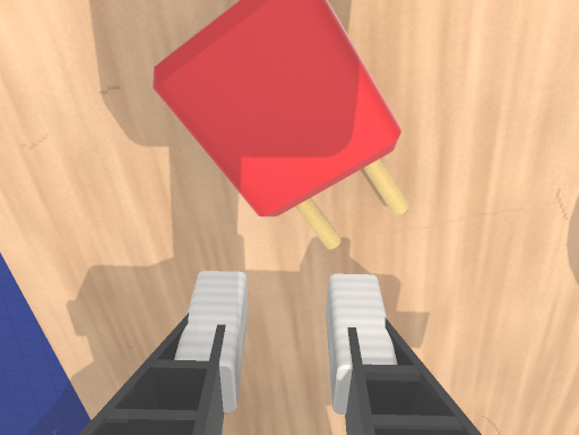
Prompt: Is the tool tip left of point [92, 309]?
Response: No

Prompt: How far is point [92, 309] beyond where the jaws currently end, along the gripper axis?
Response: 28 mm

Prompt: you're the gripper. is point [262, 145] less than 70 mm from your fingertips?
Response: Yes

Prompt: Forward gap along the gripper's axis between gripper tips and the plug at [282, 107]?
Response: 11 mm

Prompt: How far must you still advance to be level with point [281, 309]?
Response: 27 mm

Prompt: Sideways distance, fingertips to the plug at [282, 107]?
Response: Left: 1 mm

